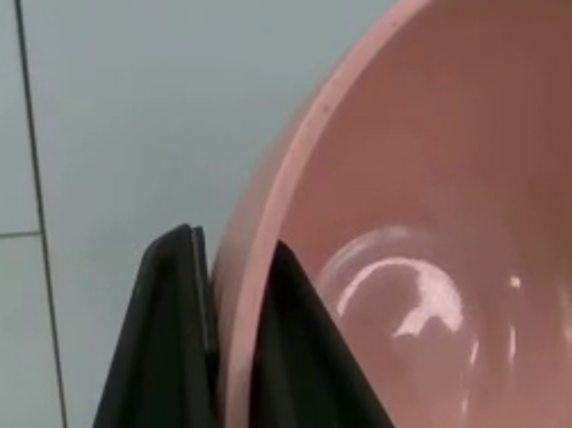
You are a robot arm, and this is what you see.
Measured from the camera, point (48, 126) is 14 inches away.
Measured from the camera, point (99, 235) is 16 inches away.
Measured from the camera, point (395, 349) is 7 inches away.
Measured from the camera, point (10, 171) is 15 inches away.
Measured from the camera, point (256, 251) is 4 inches away.
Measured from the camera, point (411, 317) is 7 inches away.
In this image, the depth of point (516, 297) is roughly 7 inches.
